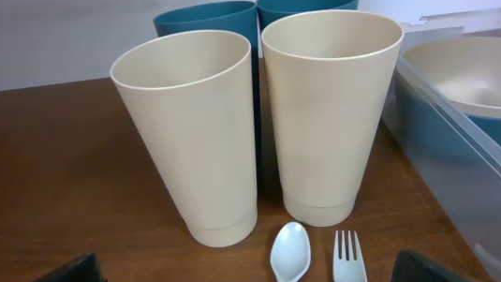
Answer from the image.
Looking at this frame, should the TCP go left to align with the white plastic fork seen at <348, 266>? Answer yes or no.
No
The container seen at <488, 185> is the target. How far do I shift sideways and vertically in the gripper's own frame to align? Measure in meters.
To center the container seen at <488, 185> on the tool axis, the gripper moves 0.164 m to the right and 0.035 m down.
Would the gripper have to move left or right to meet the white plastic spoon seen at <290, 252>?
For the white plastic spoon seen at <290, 252>, it's right.
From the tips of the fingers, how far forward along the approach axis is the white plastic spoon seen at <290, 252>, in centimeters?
Something like 12.6 cm.
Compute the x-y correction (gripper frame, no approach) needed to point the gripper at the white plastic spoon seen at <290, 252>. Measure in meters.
To line the gripper up with the white plastic spoon seen at <290, 252> in its own frame, it should move 0.034 m to the right and 0.111 m down.
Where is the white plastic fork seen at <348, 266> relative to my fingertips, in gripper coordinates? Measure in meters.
In the end effector's own frame, reaching the white plastic fork seen at <348, 266> takes a move of 0.079 m to the right, 0.113 m down and 0.112 m forward.
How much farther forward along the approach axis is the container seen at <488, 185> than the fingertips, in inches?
Still 4.2 in.
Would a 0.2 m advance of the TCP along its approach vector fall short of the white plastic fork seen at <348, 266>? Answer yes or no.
No
